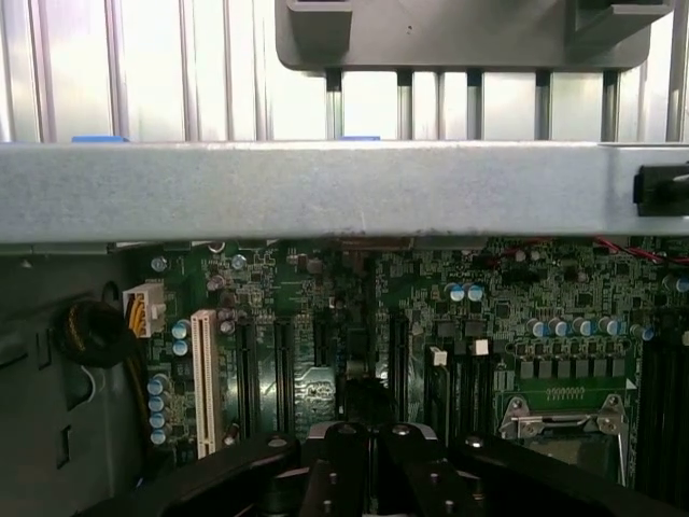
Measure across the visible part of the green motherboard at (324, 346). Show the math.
Physical size ≈ 27.1 cm
Opposite edges: (149, 338), (640, 362)
Size in pixels = √((640 - 149)² + (362 - 338)²) = 492 px
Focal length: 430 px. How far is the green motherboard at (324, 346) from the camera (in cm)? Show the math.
Depth = focal length × physical size / size in pixels = 430 × 27.1 / 492 = 23.7 cm
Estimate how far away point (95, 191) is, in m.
0.070
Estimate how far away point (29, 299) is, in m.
0.150
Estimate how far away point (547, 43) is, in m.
0.233
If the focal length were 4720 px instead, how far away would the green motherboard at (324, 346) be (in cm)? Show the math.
Depth = focal length × physical size / size in pixels = 4720 × 27.1 / 492 = 260.0 cm
